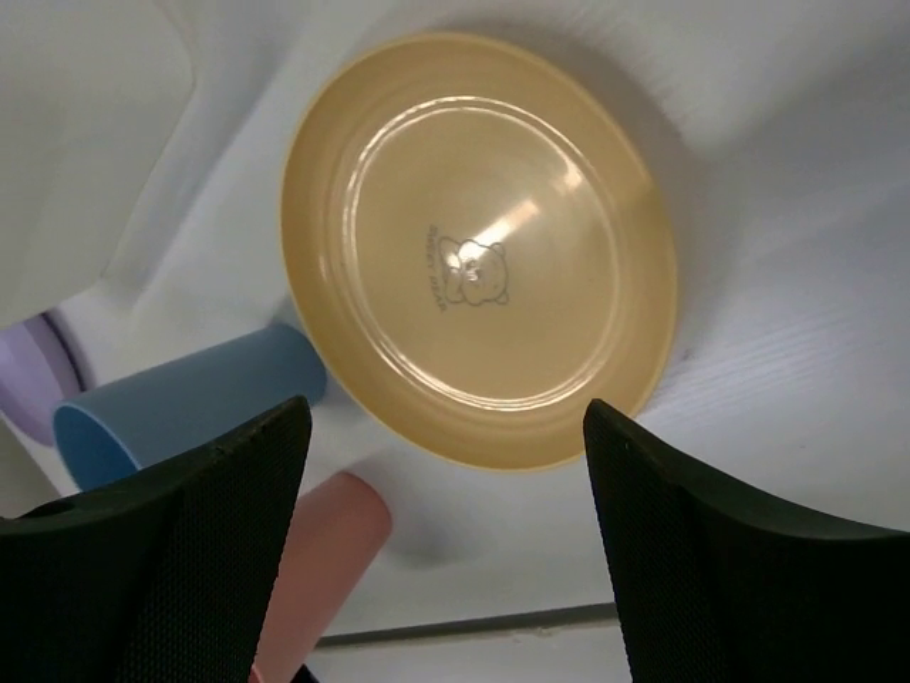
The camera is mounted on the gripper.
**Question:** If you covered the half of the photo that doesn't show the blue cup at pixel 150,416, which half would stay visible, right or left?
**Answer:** left

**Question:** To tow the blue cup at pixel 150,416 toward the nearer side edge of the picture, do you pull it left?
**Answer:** yes

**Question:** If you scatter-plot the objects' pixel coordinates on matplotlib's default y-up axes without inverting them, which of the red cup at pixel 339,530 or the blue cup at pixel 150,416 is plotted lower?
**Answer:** the blue cup

